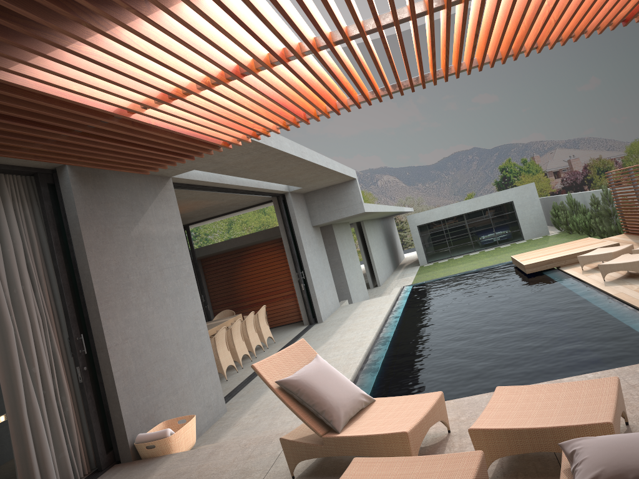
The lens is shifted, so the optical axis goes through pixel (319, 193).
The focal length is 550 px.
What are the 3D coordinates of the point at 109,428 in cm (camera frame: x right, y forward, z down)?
(-204, 535, 229)

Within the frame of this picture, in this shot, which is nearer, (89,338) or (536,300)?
(89,338)

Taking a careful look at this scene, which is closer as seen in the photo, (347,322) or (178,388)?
(178,388)

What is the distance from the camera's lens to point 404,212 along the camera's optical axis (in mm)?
32136

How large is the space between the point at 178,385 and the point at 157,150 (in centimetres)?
289

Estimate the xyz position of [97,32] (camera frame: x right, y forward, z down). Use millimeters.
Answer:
(-1046, 2593, -755)

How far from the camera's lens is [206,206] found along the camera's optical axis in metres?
12.2

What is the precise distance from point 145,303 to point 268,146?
2523 mm

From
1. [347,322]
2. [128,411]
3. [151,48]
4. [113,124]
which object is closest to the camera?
[151,48]

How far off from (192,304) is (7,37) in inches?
208

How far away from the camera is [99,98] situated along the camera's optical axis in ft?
11.3

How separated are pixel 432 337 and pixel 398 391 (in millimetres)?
2428

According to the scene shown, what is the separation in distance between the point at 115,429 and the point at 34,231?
81.9 inches

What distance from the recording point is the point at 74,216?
5494 millimetres

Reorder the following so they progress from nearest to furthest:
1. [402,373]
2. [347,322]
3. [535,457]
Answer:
[535,457], [402,373], [347,322]

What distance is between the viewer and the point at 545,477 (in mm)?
3034

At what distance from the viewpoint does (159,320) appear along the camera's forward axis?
21.0 ft

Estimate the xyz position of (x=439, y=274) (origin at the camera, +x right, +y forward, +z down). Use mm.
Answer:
(4957, 22756, 3365)

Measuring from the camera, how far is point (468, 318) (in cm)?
932

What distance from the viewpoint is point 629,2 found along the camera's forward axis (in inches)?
180

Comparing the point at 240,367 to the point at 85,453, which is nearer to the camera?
the point at 85,453

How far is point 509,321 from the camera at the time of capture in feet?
27.3

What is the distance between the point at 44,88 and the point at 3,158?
6.83 ft
